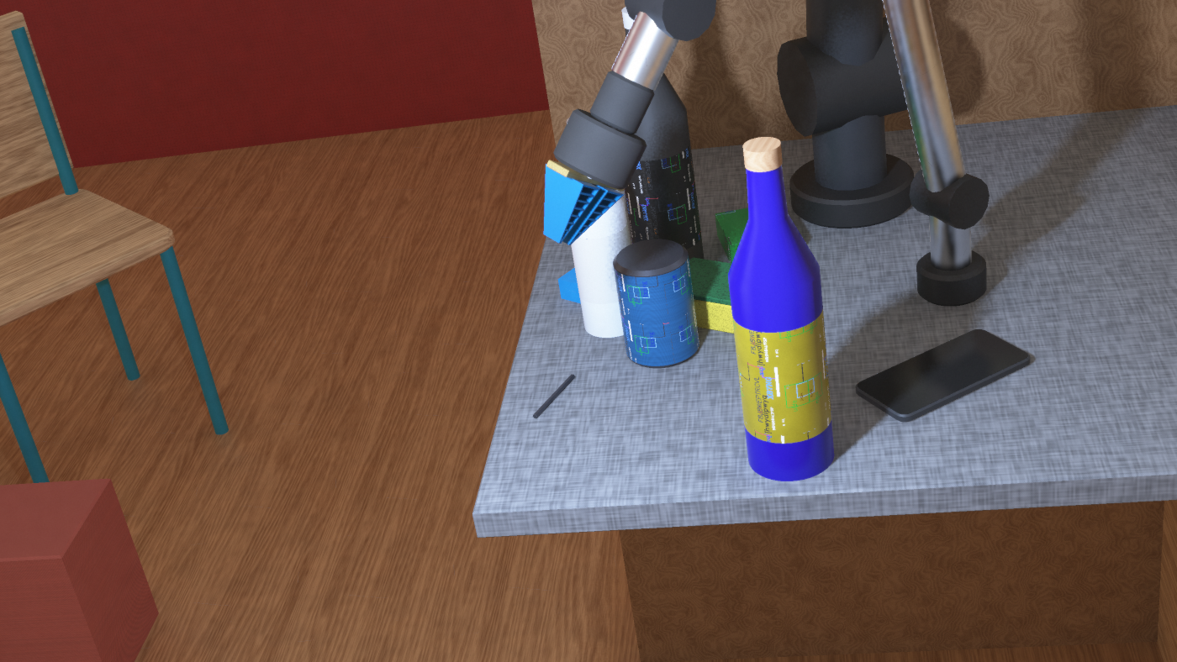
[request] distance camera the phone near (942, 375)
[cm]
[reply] Approx. 145 centimetres
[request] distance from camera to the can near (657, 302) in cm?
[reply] Approx. 150 centimetres
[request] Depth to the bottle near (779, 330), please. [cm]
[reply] Approx. 128 centimetres
